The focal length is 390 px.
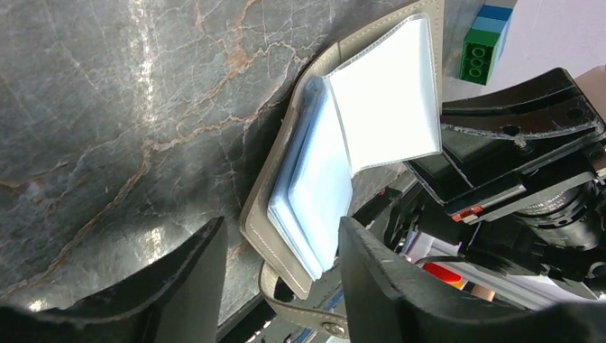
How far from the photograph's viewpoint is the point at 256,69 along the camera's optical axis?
0.15 meters

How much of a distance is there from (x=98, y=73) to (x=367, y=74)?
0.14 m

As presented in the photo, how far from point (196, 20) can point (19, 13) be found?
4.9 centimetres

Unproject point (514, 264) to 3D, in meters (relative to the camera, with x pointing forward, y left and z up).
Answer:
(0.414, -0.221, -0.097)

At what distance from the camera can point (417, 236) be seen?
0.59 m

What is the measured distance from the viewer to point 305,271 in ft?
0.70

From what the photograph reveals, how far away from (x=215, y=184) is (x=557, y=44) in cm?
67.3

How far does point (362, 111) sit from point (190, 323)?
0.16 metres

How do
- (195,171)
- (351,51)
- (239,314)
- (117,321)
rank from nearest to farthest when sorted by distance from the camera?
1. (117,321)
2. (195,171)
3. (351,51)
4. (239,314)

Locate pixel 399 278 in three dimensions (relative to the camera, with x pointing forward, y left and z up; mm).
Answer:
(88, -22, -24)

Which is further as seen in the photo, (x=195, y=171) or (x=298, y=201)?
(x=298, y=201)

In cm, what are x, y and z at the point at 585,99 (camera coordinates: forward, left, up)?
(23.4, -16.5, 4.2)

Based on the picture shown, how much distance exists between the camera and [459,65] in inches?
18.05

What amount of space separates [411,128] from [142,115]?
16.2cm

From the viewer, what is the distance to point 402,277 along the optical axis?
0.09 m

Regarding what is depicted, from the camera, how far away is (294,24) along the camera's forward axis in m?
0.16

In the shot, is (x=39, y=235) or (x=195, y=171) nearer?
(x=39, y=235)

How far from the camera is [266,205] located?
6.73 inches

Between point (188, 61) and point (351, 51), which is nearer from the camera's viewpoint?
point (188, 61)

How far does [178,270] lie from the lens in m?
0.09

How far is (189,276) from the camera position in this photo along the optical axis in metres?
0.09

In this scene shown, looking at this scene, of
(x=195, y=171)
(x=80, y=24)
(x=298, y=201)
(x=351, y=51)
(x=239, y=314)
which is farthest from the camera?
(x=239, y=314)

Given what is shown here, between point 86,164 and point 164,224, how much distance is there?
41 mm
